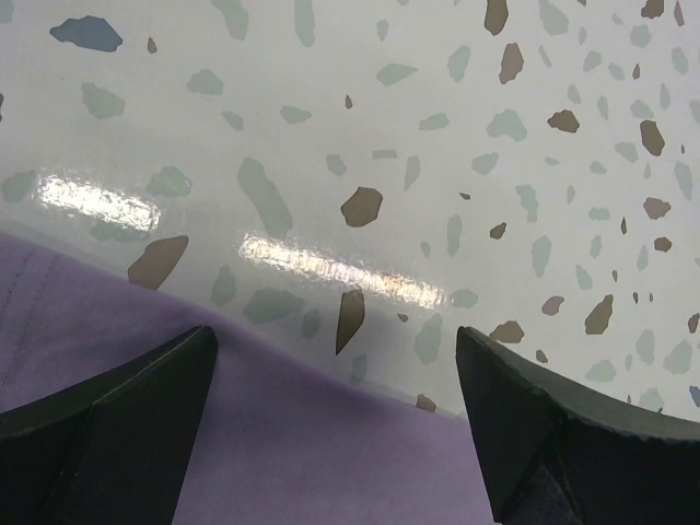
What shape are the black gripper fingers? They are wedge-like and taper toward their tips.
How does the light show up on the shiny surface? as bright streaks of glare
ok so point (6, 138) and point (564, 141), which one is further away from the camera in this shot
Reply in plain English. The farther one is point (564, 141).
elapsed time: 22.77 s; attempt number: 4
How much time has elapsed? 22.77 s
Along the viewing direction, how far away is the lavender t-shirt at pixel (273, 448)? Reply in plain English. It's 16.0 centimetres away.
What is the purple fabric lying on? a white surface with coloured flecks
